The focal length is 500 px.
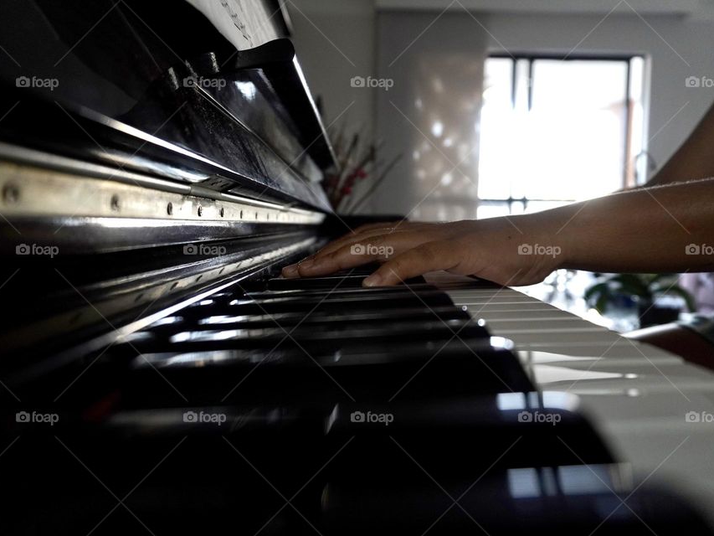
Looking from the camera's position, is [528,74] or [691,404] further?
[528,74]

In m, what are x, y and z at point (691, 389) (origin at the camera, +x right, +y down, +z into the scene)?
(0.15, 0.05, 0.22)

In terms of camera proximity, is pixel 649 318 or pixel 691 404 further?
pixel 649 318

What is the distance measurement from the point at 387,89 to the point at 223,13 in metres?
4.24

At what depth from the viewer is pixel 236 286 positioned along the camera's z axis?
1.56ft

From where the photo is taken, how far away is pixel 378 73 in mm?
4583

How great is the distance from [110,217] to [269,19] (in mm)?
926

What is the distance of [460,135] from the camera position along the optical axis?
15.5 ft

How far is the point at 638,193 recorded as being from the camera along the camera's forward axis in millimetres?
566

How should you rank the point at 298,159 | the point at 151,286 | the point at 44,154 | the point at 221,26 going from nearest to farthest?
the point at 44,154 < the point at 151,286 < the point at 221,26 < the point at 298,159

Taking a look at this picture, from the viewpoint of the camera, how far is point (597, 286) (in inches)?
114

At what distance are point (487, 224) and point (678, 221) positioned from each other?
0.20 meters

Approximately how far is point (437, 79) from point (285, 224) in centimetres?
389

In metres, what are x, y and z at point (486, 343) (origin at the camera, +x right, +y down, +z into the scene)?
(0.07, 0.04, 0.28)

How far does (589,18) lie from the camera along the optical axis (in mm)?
4908

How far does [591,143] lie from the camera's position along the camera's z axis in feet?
17.9

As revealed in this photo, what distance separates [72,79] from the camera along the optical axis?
0.42 m

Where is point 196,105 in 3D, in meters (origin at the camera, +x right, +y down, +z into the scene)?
(-0.20, -0.20, 0.63)

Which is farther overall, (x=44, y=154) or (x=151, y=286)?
(x=151, y=286)

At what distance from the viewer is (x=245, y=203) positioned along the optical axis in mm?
852

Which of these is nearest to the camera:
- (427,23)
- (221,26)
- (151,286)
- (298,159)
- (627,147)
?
(151,286)

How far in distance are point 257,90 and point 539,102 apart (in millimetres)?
5049

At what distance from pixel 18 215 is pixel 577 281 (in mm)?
5138
